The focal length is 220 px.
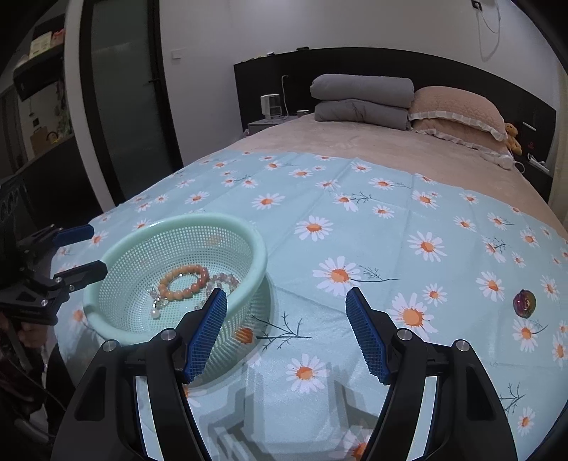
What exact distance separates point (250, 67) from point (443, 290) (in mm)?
2279

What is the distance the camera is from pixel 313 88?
1122mm

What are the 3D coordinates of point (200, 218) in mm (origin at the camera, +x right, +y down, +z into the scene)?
(-111, -24, 276)

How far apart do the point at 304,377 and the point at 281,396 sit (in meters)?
0.028

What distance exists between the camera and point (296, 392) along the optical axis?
157mm

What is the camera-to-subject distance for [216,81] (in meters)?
1.611

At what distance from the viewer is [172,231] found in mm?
276

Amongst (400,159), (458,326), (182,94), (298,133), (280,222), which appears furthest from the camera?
(182,94)

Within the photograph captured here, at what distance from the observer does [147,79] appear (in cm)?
109.1

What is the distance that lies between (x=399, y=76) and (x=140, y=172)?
2062mm

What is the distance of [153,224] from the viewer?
0.859 ft

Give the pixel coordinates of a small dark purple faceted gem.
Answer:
(524, 301)

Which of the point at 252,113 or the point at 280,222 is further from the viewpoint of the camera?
the point at 252,113

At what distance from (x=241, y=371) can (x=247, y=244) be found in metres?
0.133

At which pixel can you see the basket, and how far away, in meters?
(177, 227), 0.277 meters

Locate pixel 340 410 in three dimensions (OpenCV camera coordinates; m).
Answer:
(0.049, 0.150, 0.138)

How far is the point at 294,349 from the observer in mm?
193

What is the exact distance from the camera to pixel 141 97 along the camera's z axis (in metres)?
1.127
